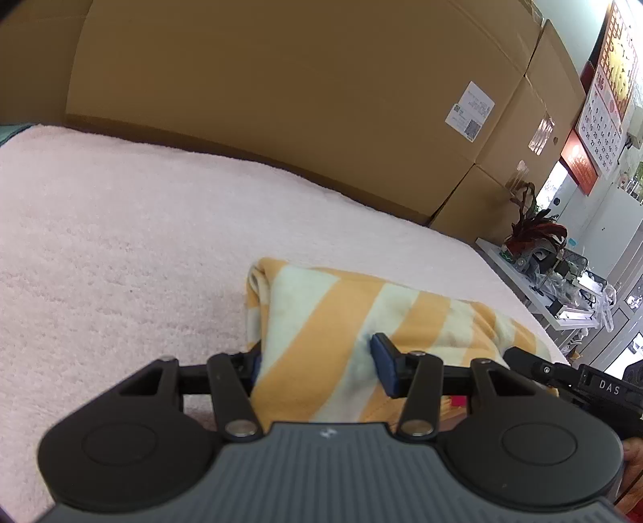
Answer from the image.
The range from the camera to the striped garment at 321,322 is 14 centimeters.
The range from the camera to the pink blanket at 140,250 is 18 centimeters.
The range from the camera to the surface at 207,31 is 26 centimeters.
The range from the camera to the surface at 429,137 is 43 centimeters.
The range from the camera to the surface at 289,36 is 29 centimeters.
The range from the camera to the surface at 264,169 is 38 centimeters.
